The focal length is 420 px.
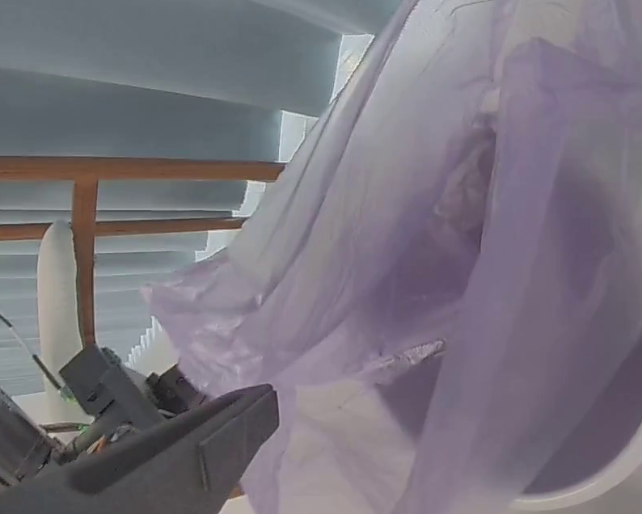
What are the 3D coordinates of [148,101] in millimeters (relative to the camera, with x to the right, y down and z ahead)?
(-275, -224, 627)

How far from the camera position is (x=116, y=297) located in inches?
54.71

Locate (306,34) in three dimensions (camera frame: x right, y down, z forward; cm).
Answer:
(-3.9, -33.5, 60.3)

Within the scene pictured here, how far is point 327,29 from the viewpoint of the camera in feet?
1.998

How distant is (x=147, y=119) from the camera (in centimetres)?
65.1

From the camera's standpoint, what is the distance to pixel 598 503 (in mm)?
370

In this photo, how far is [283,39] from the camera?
23.24 inches

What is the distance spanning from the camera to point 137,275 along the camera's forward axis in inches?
49.35

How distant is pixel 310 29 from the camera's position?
1.972 feet

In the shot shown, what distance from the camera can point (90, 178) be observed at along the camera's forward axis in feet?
1.602

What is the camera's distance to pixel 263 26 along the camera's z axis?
0.567 metres

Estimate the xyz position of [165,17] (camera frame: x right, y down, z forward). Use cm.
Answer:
(-22.0, -29.3, 50.0)
